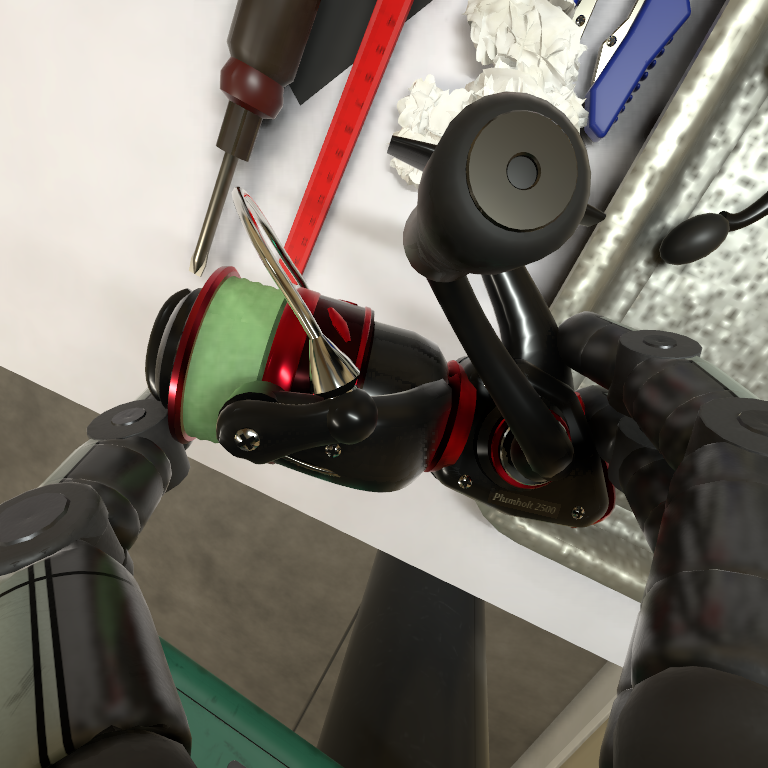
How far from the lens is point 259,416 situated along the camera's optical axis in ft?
0.25

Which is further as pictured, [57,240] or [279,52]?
[57,240]

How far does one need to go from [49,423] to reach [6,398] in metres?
0.15

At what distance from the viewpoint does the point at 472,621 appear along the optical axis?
0.52 metres

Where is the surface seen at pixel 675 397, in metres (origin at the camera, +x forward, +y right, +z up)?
(0.080, 0.054, -0.002)

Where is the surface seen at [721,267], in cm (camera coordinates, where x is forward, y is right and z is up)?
(17.3, 13.4, 4.6)

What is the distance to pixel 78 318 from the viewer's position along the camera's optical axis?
24.3 cm

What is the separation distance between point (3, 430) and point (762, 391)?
172.6cm

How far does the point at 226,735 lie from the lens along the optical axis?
232mm

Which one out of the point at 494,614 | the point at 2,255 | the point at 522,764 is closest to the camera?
the point at 2,255

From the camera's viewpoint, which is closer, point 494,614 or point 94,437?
point 94,437

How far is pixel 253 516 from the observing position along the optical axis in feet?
4.03

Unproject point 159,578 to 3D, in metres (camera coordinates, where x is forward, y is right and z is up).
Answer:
(1.380, -0.711, -0.616)

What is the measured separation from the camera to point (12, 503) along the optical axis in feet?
0.26

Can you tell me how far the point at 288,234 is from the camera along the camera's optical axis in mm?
205

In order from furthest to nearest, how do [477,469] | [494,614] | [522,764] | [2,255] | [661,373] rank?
[522,764], [494,614], [2,255], [477,469], [661,373]

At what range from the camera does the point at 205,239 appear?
19.8cm

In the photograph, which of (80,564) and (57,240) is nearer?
(80,564)

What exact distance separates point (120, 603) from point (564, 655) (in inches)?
55.57

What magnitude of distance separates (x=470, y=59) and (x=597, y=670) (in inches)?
56.78

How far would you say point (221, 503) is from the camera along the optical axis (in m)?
1.24

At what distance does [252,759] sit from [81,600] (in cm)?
24.2

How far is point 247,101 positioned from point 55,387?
0.20m
